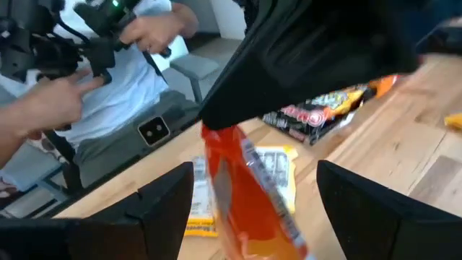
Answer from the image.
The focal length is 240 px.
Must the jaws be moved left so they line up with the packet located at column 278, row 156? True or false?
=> False
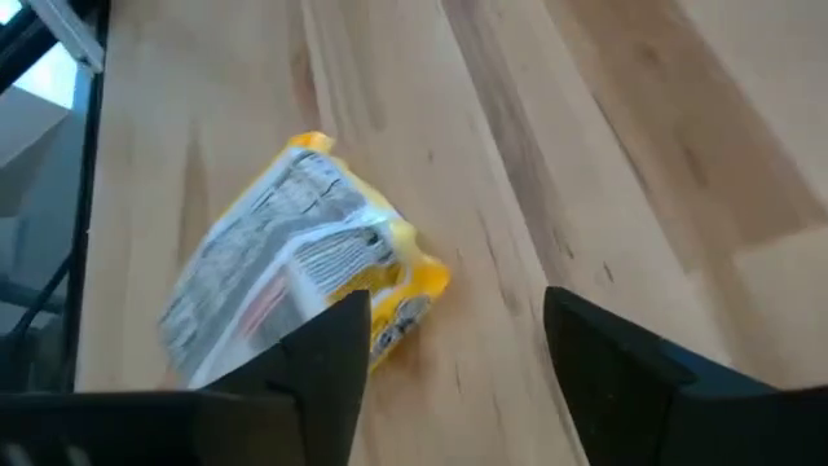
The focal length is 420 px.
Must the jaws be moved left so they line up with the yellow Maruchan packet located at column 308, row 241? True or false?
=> True
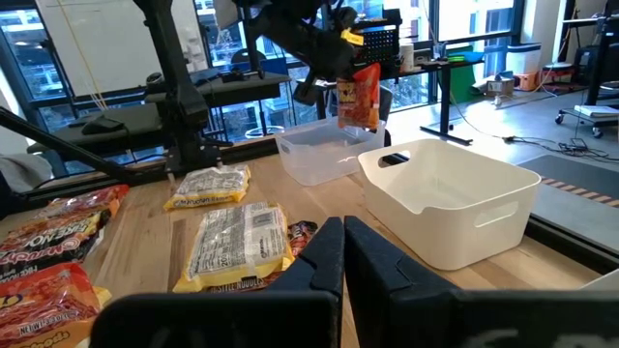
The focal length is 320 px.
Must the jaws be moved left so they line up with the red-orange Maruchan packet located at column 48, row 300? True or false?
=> True
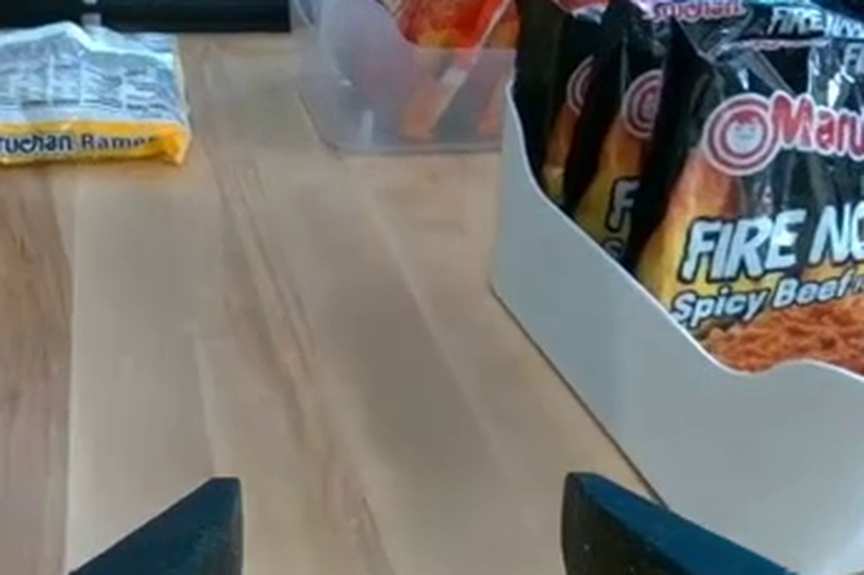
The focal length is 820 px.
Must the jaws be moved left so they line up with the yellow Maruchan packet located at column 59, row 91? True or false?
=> True
